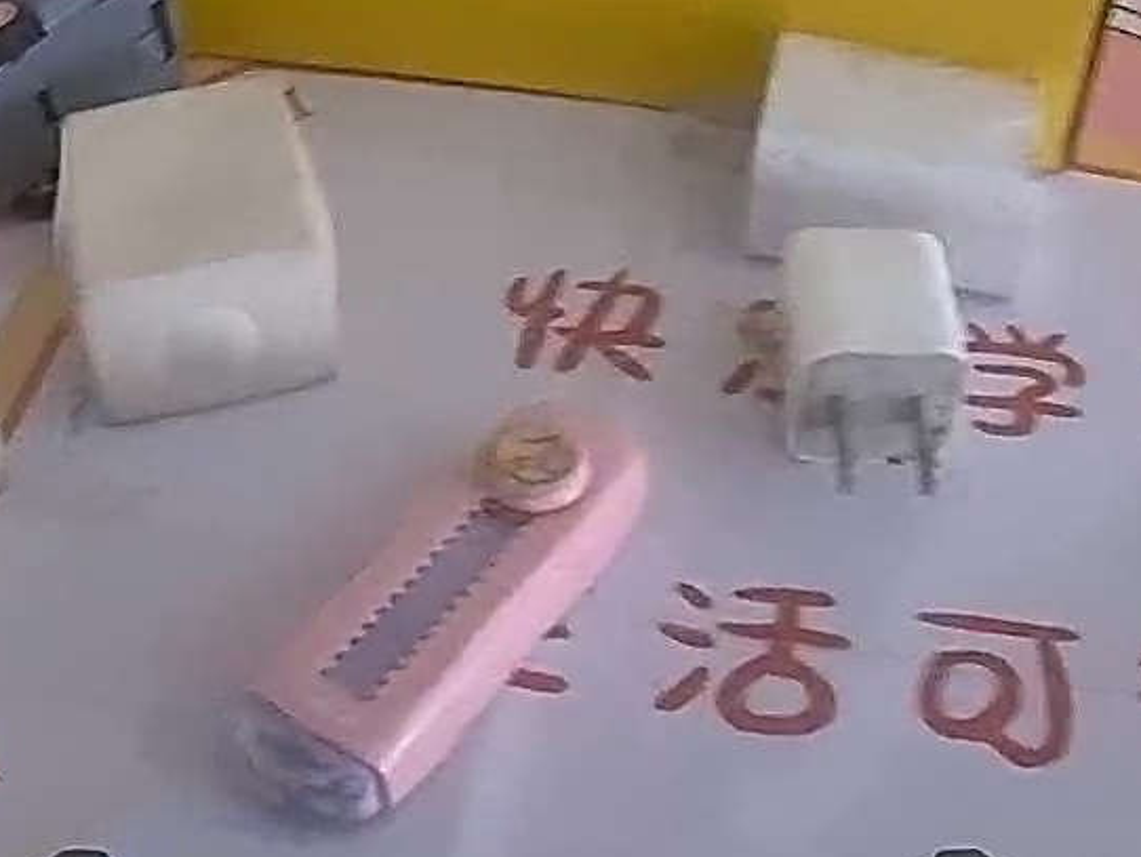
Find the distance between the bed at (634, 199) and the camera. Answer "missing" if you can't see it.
missing

Give a pixel on the pink utility knife, and its distance along the optical axis in centimetres. Answer "missing" if you can't see it.
(449, 613), 21.5 centimetres

